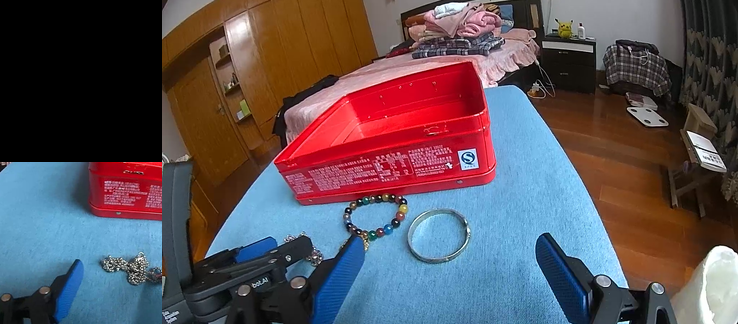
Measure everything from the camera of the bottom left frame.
### More than 8 cm between the camera and pixel (42, 209)? Reply YES or NO.
YES.

### What's the length of the vector from pixel (73, 270) to pixel (56, 197) (cm)?
11.9 cm.

### Give the depth of the blue cloth near (24, 218) relative to the camera. (in cm)
17.2 cm.

### Report the depth value at pixel (73, 270). (in cm)
10.1 cm.

### I'm trying to tell which is farther from the camera, pixel (114, 260) or pixel (56, 197).
Pixel (56, 197).

### depth of pixel (108, 263)
(in cm)
12.1 cm.

### Does pixel (116, 262) lie beyond 30 cm of the camera? Reply YES or NO.
NO.

### So how far away from us is pixel (21, 225) in this picture (cm)?
16.5 cm.

